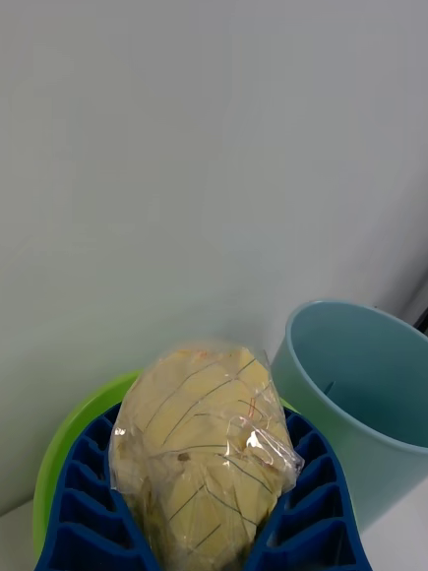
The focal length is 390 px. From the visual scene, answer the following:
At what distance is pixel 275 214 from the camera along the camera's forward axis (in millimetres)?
376

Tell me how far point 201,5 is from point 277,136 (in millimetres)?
124

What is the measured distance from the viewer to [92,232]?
0.251 m

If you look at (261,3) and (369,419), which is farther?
(369,419)

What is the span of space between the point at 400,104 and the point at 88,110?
1.159 ft

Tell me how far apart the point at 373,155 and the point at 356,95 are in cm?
10.3

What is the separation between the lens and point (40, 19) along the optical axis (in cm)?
16.5

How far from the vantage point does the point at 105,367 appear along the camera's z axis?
34.2 centimetres

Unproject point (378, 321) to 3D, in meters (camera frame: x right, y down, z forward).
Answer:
(0.161, 0.035, 0.380)

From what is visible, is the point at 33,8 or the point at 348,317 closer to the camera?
the point at 33,8

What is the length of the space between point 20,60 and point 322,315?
12.16 inches

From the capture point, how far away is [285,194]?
37.0cm

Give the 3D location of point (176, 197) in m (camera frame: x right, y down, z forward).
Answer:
(-0.027, -0.064, 0.280)

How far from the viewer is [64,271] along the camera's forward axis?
0.253 metres

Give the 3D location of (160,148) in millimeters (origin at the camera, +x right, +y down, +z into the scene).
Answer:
(-34, -88, 246)

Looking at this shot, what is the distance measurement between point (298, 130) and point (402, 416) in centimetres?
28.7

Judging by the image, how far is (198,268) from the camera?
0.346m

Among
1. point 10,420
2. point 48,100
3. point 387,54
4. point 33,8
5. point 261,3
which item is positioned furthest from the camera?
point 387,54

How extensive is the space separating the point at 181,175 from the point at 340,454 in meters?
0.231

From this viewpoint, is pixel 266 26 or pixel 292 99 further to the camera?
pixel 292 99

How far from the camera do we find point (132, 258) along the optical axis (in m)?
0.287

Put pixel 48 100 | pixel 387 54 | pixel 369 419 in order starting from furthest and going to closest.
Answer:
1. pixel 369 419
2. pixel 387 54
3. pixel 48 100

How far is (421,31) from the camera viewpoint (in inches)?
14.17
